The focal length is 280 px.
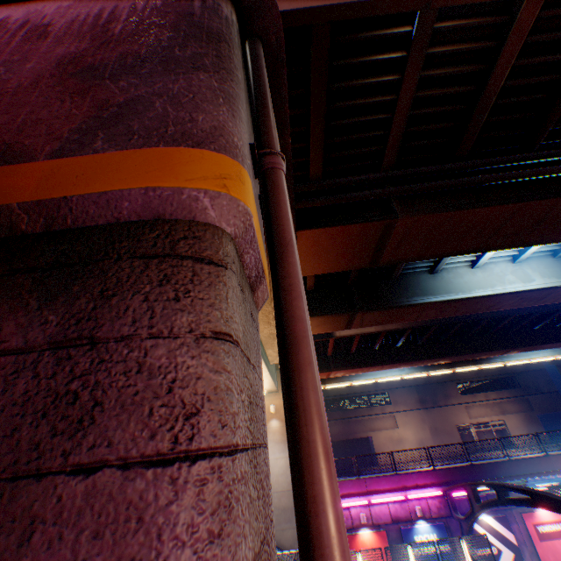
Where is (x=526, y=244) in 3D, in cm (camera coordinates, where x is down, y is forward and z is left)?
(-105, 826, -724)

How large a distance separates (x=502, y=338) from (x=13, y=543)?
89.5ft

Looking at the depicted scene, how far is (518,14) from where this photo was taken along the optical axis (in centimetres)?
470

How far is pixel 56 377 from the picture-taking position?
3.34 feet

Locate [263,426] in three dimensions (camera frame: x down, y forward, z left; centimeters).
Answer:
(94, 181, 11)

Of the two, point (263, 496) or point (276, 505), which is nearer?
point (263, 496)

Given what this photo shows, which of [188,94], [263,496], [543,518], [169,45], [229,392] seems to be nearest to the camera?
[229,392]

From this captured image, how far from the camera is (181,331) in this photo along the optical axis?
1.12 metres

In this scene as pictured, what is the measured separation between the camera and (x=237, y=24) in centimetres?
304

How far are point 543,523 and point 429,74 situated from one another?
24.7 m

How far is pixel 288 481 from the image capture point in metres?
14.9

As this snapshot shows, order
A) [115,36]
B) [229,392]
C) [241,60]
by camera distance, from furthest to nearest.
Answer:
[241,60]
[115,36]
[229,392]

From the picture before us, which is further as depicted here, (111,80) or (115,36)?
(115,36)

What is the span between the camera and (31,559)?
771 millimetres

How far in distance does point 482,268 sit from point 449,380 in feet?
116

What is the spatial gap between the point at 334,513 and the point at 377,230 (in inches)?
256

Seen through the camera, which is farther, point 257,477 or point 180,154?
point 180,154

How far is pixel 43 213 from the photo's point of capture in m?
1.40

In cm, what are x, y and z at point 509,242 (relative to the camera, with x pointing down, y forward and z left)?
(-109, 803, -656)

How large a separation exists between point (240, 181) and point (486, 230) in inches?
318

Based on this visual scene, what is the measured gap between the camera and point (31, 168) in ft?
5.08

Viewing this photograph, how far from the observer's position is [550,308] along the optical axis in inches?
736

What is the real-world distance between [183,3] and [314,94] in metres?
3.22
